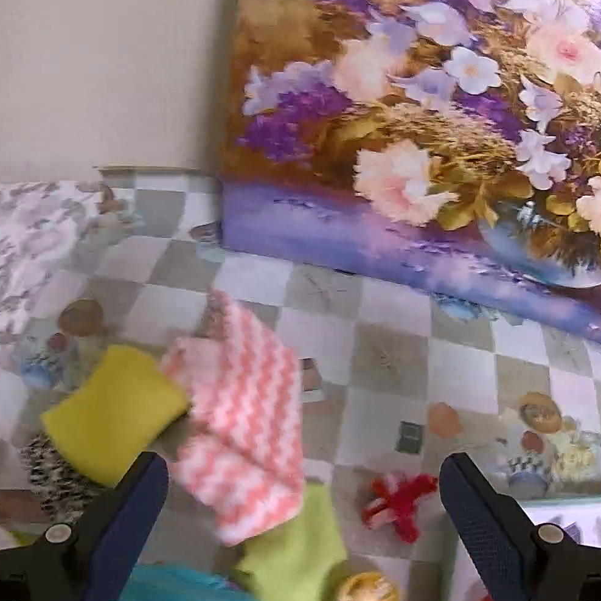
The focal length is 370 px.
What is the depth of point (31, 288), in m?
0.320
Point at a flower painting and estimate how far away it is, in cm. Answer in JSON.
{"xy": [500, 122], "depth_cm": 22.1}
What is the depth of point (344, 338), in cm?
31.2
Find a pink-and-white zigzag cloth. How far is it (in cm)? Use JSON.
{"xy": [240, 463], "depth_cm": 21.5}
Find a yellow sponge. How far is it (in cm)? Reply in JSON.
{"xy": [125, 405], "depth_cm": 22.5}
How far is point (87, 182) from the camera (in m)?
0.412
